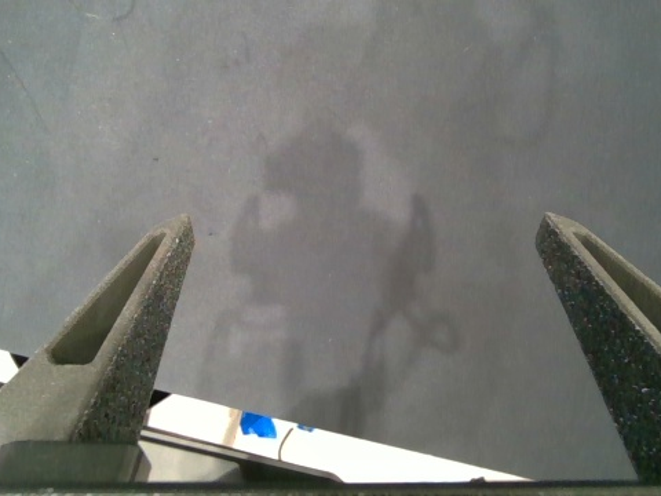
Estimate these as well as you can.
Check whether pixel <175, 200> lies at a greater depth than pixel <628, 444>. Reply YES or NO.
YES
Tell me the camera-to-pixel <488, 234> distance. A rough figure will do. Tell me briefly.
Relative to the camera, pixel <488, 234> sits at a depth of 12 in.
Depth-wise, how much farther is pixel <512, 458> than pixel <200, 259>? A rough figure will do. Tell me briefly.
The difference in camera distance, pixel <512, 458> minus pixel <200, 259>, is 2 in.
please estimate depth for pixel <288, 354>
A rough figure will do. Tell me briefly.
From where the picture was taken, pixel <288, 354> is about 12 in away.
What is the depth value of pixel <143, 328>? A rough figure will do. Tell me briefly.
Relative to the camera, pixel <143, 328> sits at a depth of 4 in.
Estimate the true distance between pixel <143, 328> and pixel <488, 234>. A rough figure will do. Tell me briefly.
Pixel <143, 328> and pixel <488, 234> are 10 in apart.
